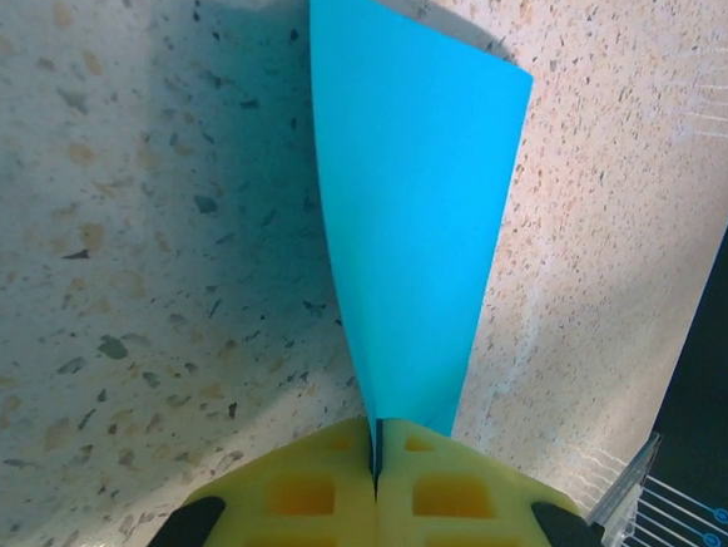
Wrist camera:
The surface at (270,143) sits 8.4 cm from the camera.
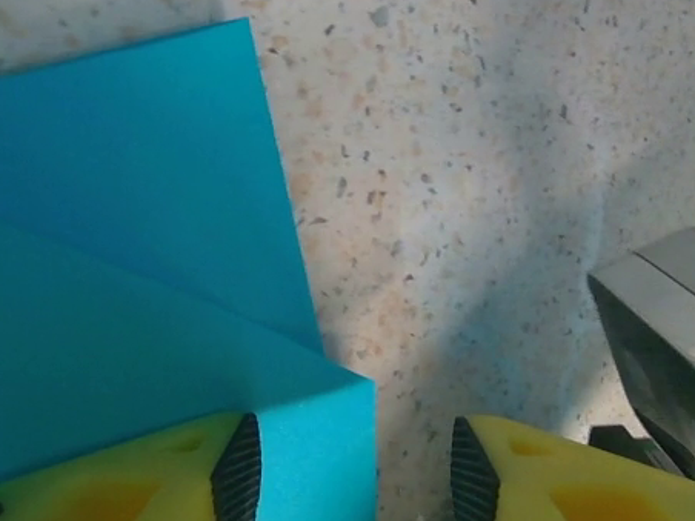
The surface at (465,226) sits 13.3 cm from the camera.
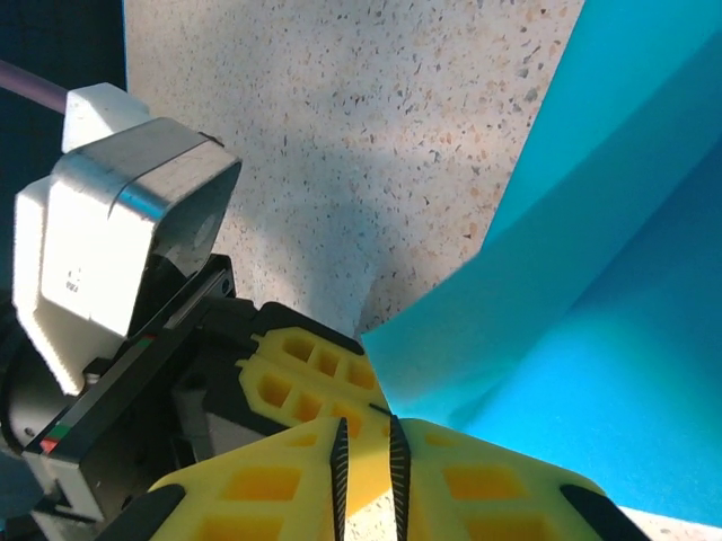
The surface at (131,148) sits 9.6 cm from the camera.
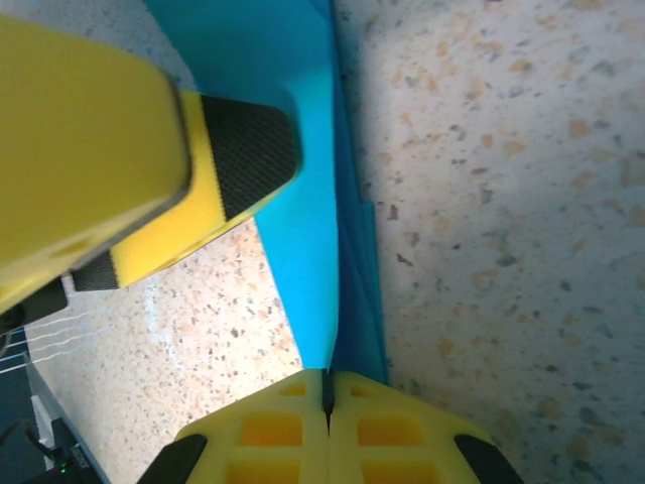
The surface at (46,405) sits 52.3 cm from the camera.
